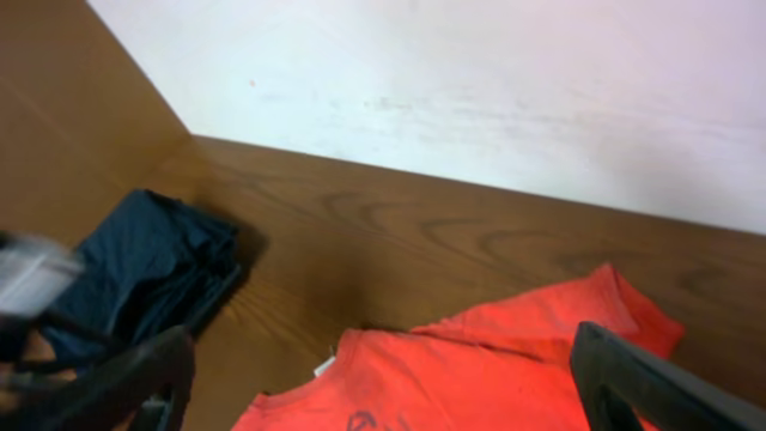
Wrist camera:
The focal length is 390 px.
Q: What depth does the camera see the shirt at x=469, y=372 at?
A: roughly 0.453 m
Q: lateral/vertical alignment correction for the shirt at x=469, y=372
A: right by 0.104 m / down by 0.286 m
